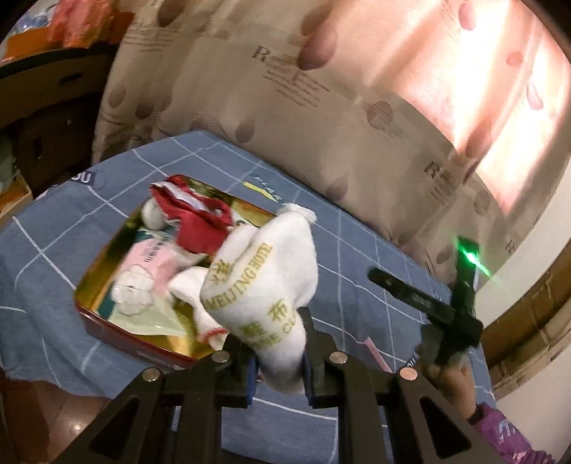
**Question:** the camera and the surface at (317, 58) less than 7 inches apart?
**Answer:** No.

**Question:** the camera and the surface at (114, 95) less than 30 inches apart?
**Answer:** Yes.

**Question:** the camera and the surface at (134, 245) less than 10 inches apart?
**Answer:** Yes.

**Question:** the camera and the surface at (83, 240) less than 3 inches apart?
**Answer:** No.

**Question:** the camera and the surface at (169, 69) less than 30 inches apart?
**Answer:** Yes.

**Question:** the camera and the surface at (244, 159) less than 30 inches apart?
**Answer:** Yes.

